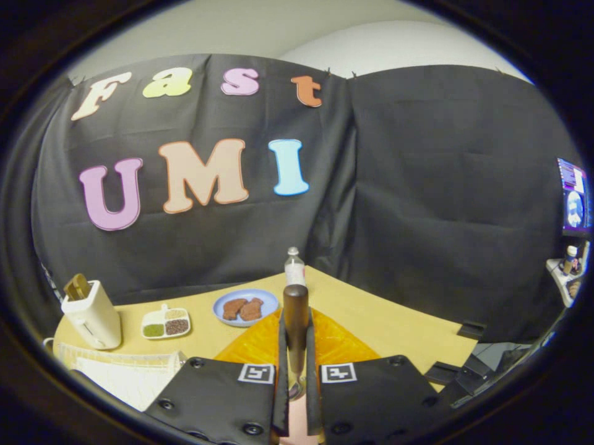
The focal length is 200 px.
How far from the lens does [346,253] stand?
1.195m

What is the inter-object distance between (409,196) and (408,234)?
215mm

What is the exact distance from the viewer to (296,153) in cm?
98.3

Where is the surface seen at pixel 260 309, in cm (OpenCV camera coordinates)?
(-11.3, 30.8, 56.5)

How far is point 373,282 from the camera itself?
1088mm

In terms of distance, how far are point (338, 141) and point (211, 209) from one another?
2.607ft

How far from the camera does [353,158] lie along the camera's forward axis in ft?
3.687

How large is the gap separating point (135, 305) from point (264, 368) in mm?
828

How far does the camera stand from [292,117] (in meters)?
0.954

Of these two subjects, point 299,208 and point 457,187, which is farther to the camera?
point 299,208

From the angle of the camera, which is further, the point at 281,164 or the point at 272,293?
the point at 281,164

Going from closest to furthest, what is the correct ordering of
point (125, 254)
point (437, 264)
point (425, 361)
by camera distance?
point (425, 361) < point (125, 254) < point (437, 264)

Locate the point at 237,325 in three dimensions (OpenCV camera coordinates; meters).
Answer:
(-0.167, 0.328, 0.481)

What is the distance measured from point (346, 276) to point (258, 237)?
65.6 cm

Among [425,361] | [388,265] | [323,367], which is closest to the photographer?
[323,367]

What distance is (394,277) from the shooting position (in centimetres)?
97.0

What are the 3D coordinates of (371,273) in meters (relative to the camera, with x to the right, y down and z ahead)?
(0.437, 0.340, 1.097)

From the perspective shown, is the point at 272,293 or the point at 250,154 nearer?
the point at 272,293

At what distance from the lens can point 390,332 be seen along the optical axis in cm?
40.4

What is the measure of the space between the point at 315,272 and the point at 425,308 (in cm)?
65.0

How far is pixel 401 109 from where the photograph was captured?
2.700 ft

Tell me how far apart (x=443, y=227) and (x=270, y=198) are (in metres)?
0.828

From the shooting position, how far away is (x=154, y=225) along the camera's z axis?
0.694 metres
